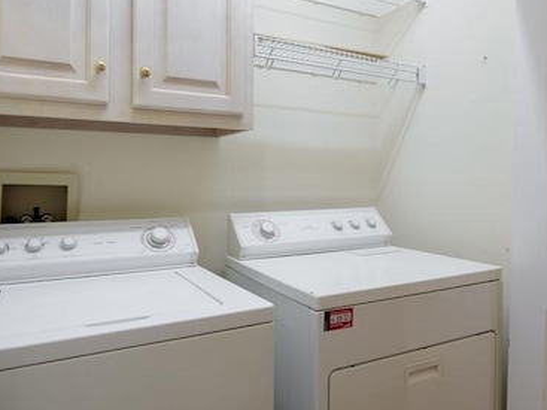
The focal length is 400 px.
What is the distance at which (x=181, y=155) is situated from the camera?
1.85m

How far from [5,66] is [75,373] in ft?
2.89

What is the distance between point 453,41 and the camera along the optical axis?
75.4 inches

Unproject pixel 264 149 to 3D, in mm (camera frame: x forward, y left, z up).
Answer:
(2049, 47, 288)

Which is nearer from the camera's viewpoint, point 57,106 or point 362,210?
point 57,106

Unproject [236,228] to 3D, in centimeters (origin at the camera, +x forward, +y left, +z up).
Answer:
(177, 16, -10)

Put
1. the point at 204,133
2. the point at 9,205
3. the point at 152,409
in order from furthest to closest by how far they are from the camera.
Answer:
the point at 204,133
the point at 9,205
the point at 152,409

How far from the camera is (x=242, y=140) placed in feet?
6.52

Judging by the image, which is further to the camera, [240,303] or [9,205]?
[9,205]

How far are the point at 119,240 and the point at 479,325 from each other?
4.51 feet

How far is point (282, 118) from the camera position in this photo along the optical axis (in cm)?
209

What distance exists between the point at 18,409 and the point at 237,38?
4.26ft

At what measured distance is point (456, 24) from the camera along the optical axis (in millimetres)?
1894

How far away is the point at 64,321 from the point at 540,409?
1548mm

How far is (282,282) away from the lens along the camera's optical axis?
4.50 feet

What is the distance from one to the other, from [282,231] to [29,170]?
106cm

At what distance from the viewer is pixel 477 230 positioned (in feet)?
6.10

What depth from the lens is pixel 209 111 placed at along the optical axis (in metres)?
1.47

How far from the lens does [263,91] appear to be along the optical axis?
2014 millimetres

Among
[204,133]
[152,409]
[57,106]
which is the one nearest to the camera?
[152,409]

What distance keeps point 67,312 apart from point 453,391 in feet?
4.24

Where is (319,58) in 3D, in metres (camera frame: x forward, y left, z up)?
(1.94, -0.23, 0.72)

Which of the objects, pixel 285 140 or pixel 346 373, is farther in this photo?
pixel 285 140
